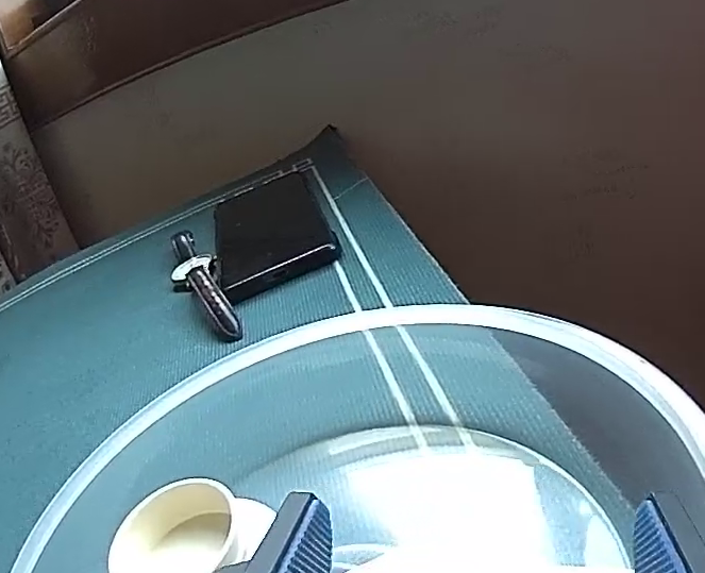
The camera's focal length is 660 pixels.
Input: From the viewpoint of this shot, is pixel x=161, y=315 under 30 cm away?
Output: no
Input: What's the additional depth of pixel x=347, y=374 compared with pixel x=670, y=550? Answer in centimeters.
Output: 17.2 cm
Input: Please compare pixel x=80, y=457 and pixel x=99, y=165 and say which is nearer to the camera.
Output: pixel x=80, y=457
